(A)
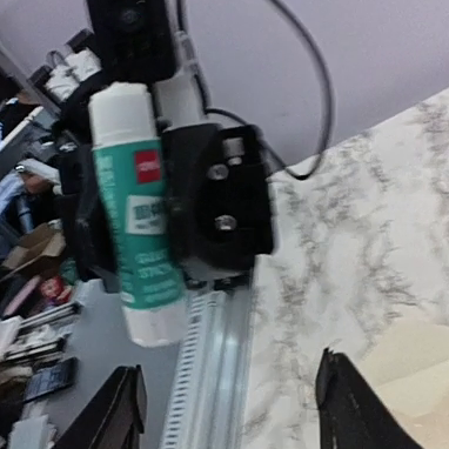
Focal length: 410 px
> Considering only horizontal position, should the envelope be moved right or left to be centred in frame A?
left
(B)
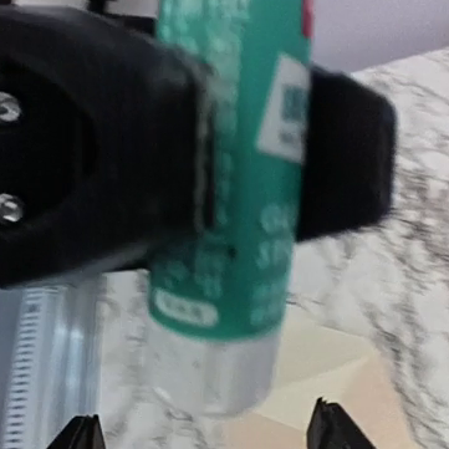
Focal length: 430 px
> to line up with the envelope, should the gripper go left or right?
right
